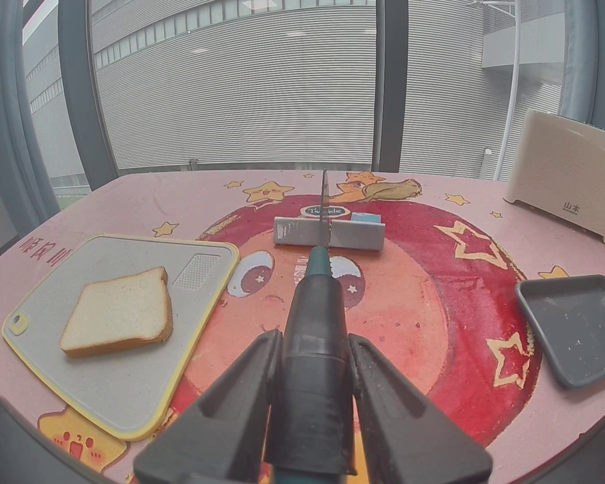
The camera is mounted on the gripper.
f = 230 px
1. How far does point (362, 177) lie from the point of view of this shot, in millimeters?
Roughly 392 millimeters from the viewpoint.
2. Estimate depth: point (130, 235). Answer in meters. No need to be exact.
Somewhere near 0.27 meters.
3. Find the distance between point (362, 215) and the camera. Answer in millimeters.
Close to 284 millimeters.
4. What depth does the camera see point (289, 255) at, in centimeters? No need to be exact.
23 centimeters.
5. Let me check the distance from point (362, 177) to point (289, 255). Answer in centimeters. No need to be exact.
Best guess: 24 centimeters.
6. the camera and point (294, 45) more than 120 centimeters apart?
No
